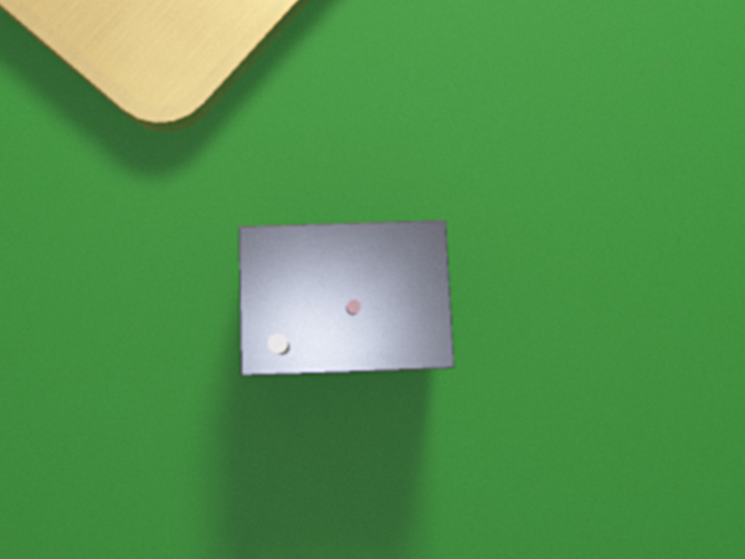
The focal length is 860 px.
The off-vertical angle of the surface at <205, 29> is 90 deg.
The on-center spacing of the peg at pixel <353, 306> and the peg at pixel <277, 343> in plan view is 1 in.
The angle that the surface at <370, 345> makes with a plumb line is 90 deg.
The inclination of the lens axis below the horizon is 83 deg.
